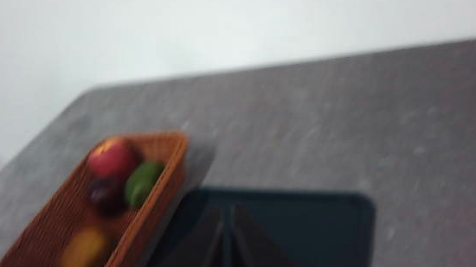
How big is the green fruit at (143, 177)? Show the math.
True size: about 7.1 cm
Endpoints: (128, 205), (152, 162)
Apparent size = sqrt((152 - 128)^2 + (205 - 162)^2) = 49 px
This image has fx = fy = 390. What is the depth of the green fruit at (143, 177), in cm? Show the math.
Depth = focal length * true size / apparent size = 390 * 7.1 / 49 = 56.5 cm
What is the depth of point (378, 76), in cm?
67.8
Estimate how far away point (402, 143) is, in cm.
53.9
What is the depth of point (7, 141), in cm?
138.1
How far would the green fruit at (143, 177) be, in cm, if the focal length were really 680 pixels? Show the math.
Depth = focal length * true size / apparent size = 680 * 7.1 / 49 = 98.5 cm
